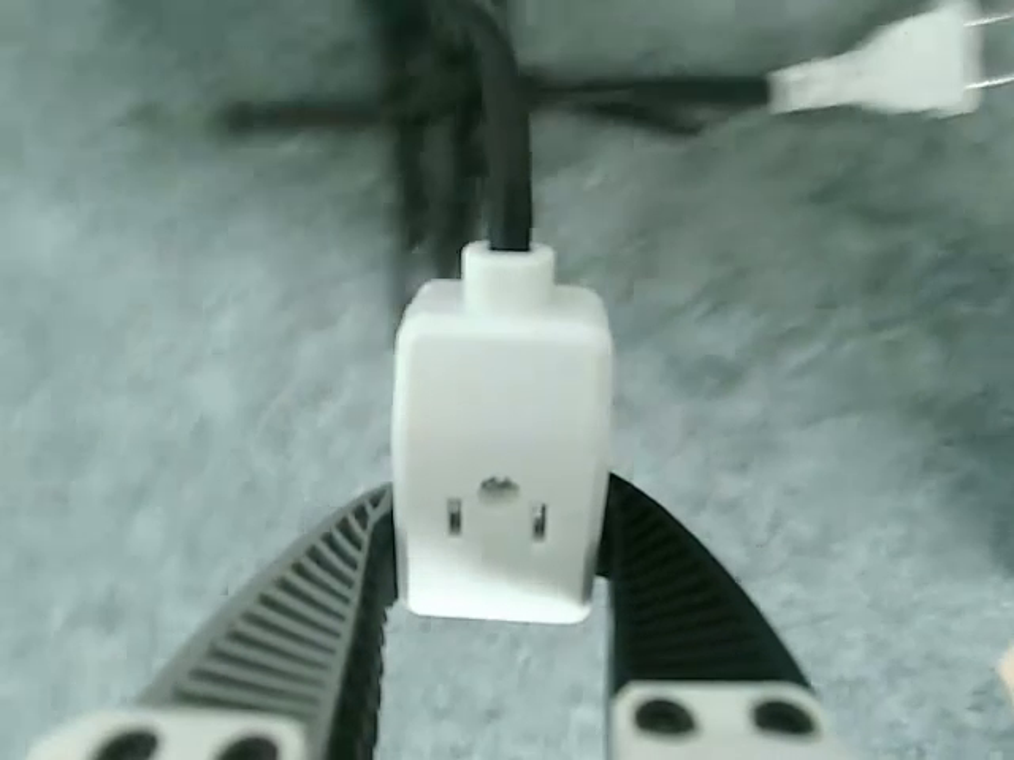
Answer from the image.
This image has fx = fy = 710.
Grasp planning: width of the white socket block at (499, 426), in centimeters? 3.2cm
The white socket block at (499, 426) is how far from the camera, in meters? 0.103m
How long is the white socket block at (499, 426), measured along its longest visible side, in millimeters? 57mm
